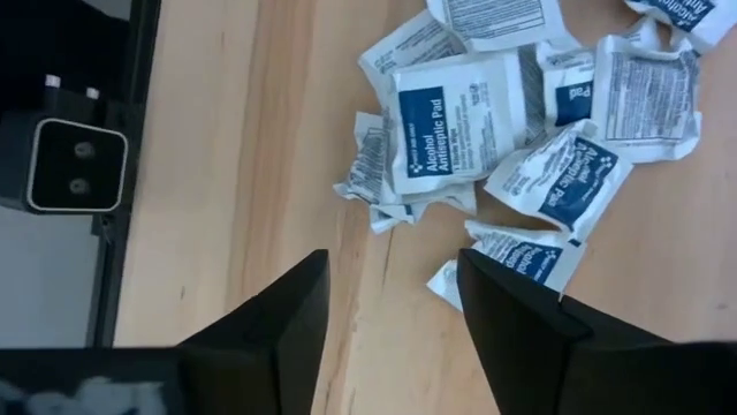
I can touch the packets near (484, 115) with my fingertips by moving 4 cm right, 4 cm up and 6 cm forward.
